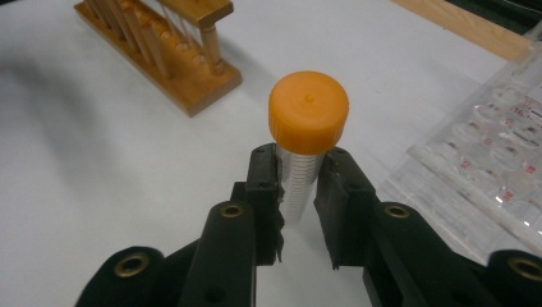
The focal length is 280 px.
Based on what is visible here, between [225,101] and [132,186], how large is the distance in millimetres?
115

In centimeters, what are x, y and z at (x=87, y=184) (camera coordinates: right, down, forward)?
(-15.0, 2.6, 22.7)

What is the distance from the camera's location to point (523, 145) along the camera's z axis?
16.2 centimetres

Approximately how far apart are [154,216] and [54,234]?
0.07 metres

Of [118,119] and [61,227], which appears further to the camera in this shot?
[118,119]

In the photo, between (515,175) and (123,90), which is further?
(123,90)

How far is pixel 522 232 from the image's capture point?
133 mm

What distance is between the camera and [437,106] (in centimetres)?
27.0

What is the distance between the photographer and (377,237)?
6.7 centimetres

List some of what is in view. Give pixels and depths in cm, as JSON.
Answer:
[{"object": "orange screw cap", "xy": [308, 115], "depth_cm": 5.9}]

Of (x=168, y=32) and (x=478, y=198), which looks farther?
(x=168, y=32)

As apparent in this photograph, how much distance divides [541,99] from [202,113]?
0.26 metres

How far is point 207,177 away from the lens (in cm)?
23.1

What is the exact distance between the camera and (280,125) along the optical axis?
60 mm

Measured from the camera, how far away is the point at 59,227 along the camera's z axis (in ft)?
0.68

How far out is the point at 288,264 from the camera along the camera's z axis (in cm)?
19.3

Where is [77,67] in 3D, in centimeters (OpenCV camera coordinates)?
(-21.4, -9.5, 30.6)

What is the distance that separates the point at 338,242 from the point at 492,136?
5.84 inches
